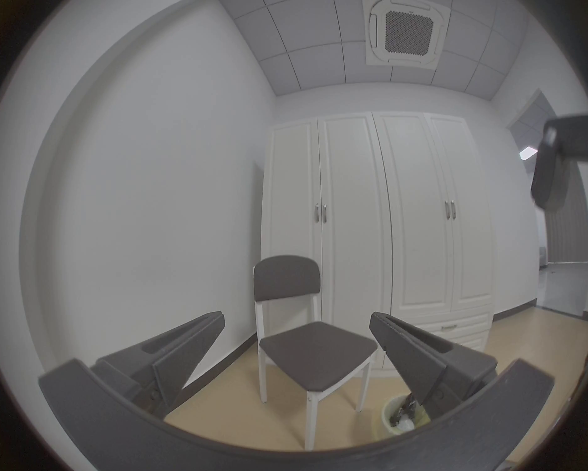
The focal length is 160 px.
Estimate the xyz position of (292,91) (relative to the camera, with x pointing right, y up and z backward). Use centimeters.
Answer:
(-2.0, 194.9, -174.2)

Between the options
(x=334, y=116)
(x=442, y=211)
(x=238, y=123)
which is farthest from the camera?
(x=238, y=123)

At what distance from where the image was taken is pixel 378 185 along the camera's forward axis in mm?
860

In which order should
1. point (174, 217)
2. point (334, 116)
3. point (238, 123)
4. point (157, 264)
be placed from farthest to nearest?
point (238, 123), point (334, 116), point (174, 217), point (157, 264)

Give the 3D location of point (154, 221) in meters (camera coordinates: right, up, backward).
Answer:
(-0.609, 0.062, -0.567)

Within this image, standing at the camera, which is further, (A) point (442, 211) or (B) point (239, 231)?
(B) point (239, 231)

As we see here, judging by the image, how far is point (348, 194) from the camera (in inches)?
35.73

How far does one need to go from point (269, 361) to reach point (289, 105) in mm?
2692

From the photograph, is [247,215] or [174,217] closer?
[174,217]

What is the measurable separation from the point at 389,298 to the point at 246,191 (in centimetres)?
126.2

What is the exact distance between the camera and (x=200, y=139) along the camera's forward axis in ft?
2.600

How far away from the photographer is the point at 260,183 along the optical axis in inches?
57.18

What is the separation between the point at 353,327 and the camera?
0.825m

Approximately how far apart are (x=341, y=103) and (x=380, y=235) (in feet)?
5.617

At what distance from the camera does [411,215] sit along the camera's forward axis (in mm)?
789

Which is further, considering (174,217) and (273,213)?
(273,213)

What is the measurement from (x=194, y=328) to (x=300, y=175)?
3.415 ft

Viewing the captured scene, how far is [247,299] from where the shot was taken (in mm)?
1216

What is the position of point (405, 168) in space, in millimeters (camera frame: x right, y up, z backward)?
(676, 406, -816)

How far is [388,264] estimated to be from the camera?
31.77 inches

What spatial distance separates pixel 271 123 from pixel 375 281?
6.379ft

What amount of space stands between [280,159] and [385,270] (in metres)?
0.976

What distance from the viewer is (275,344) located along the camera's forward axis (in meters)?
0.582
